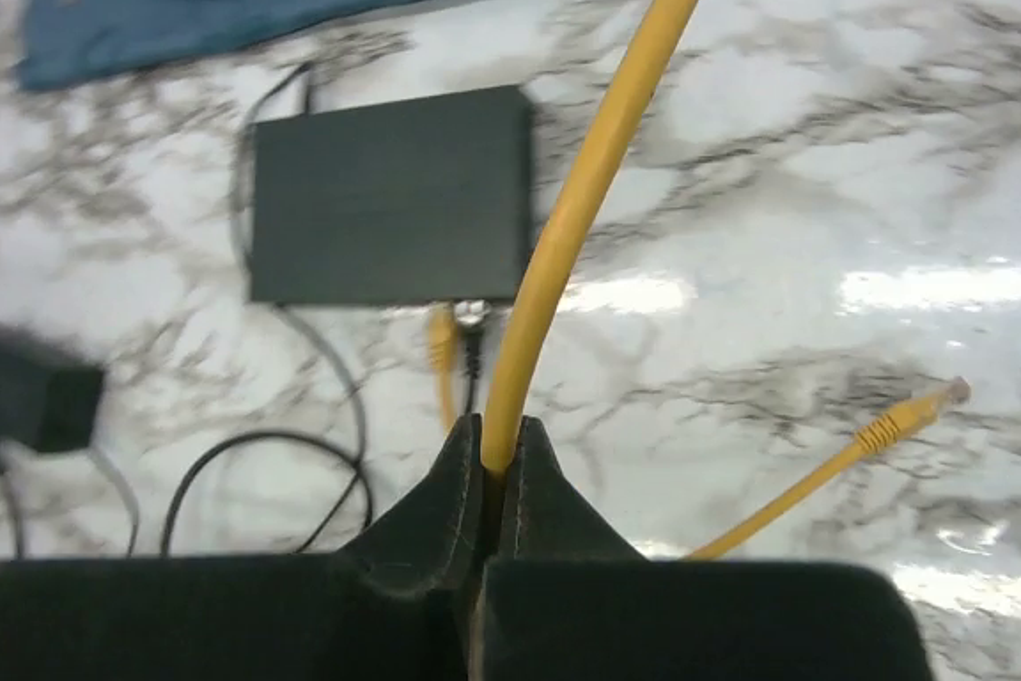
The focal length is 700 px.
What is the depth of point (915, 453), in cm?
28.0
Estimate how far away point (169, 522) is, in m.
0.404
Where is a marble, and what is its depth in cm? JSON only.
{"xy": [844, 224], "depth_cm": 29.2}
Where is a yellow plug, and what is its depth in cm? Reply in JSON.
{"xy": [444, 327], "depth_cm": 34.0}
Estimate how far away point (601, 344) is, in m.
0.328
